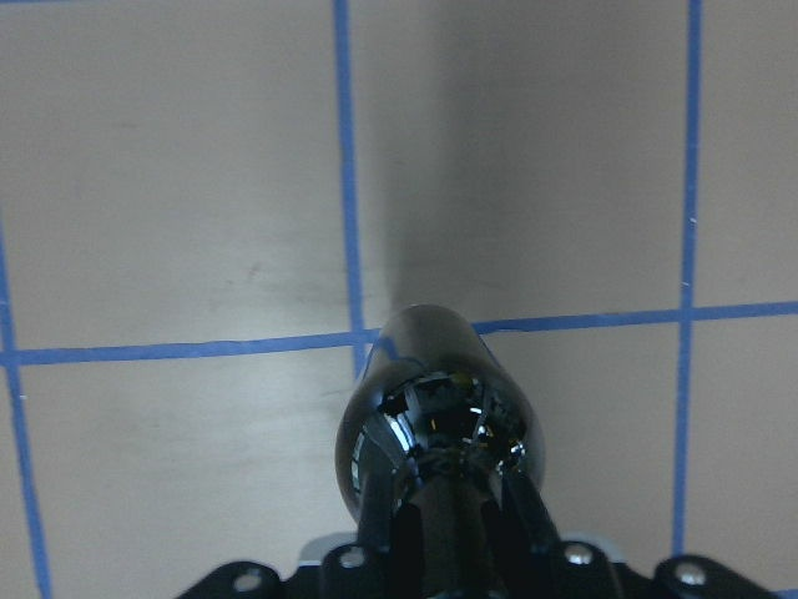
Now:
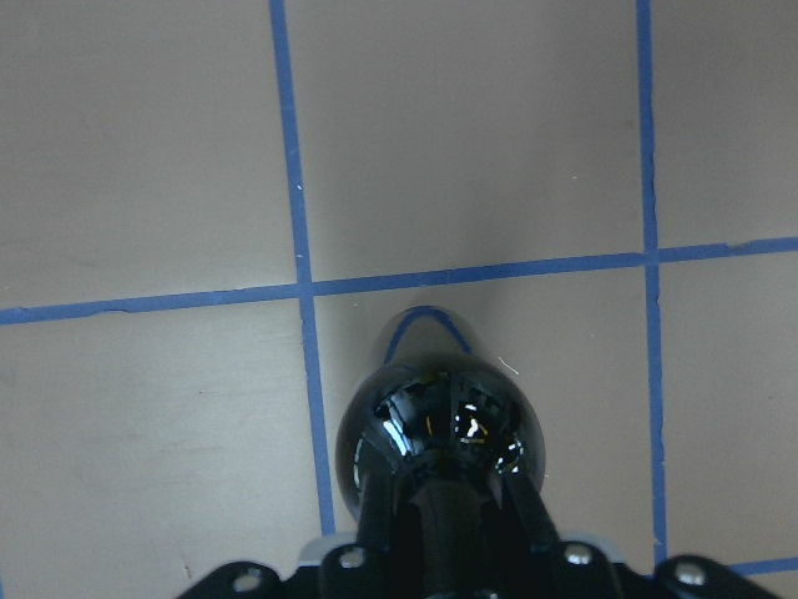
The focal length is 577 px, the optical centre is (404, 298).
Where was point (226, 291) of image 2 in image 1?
[613, 314]
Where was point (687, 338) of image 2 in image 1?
out of view
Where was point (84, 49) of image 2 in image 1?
[508, 81]
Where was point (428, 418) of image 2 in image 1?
moved
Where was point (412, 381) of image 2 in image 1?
moved
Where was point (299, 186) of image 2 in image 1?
[691, 218]
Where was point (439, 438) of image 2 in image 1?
moved
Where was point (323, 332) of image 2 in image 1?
[695, 354]
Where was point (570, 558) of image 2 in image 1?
on the gripper
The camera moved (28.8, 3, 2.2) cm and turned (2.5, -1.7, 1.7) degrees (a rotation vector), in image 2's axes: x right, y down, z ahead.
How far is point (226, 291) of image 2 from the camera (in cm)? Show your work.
Match in image 1: (613, 314)
Lens distortion: small
Without the rotation = (613, 314) rotated by (-2.5, 1.7, -1.7) degrees = (634, 333)
Parallax in x = 634 - 226 = 408 px
Pixels from centre = 634 - 404 = 230 px
Depth = (focal length · move right - pixels from centre · move ahead) / parallax = (577 · 28.8 - 230 · 2.2) / 408 = (16617.6 - 506) / 408 = 16111.6 / 408 = 39.5 cm
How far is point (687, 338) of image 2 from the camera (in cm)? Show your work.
Match in image 1: out of view, so can't triangulate
Depth by eye ≈ 40.9 cm
